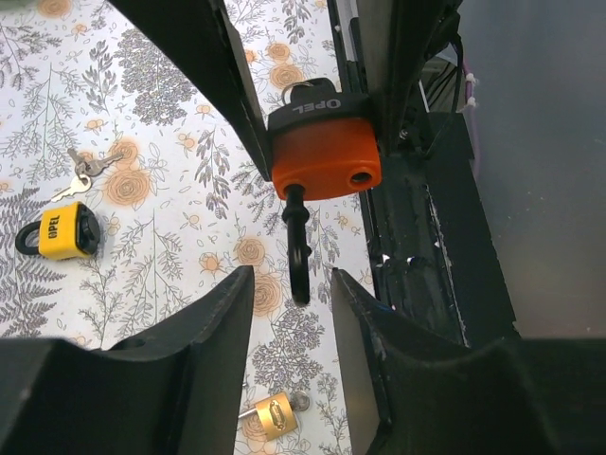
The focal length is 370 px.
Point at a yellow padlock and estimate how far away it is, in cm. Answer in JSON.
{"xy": [58, 230], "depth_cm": 31.9}
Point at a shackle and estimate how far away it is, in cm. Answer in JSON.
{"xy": [298, 250], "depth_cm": 13.4}
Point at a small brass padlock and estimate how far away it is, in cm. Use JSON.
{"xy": [273, 415], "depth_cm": 29.5}
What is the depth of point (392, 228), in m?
0.377
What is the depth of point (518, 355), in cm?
3.3
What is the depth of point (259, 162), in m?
0.145
